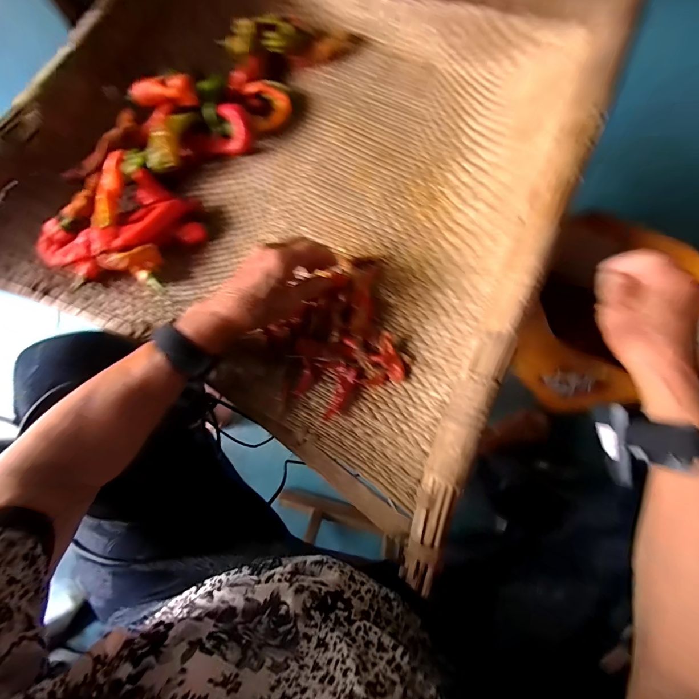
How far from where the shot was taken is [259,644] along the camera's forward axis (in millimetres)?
246

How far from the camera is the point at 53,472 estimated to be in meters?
0.246

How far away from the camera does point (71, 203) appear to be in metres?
0.387

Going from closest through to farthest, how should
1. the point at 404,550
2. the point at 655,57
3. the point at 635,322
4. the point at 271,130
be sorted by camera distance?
the point at 635,322 → the point at 404,550 → the point at 271,130 → the point at 655,57

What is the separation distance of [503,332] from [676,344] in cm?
12.1

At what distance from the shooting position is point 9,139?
0.366 m

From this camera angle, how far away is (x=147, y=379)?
28.3cm

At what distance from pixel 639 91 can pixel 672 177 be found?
0.286 metres

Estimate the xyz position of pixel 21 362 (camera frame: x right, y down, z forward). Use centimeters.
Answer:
(-30.5, 1.2, 30.8)

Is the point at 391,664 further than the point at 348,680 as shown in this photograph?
Yes

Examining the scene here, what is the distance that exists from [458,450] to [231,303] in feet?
0.822

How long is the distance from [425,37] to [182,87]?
1.111 feet

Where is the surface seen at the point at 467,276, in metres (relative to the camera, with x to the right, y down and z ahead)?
(0.137, -0.085, 0.383)

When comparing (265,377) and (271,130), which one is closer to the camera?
(265,377)

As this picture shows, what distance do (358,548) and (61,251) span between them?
0.701 m

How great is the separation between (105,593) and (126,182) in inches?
17.83

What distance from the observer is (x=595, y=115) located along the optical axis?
33.4 centimetres

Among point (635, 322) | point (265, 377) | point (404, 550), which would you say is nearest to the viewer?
point (635, 322)

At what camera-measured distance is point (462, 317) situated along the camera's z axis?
366 millimetres

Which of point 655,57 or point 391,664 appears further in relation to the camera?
point 655,57

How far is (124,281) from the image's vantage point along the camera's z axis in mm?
411

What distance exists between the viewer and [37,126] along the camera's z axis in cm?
38.1

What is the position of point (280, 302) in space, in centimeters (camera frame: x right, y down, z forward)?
(-6.7, -4.6, 32.1)
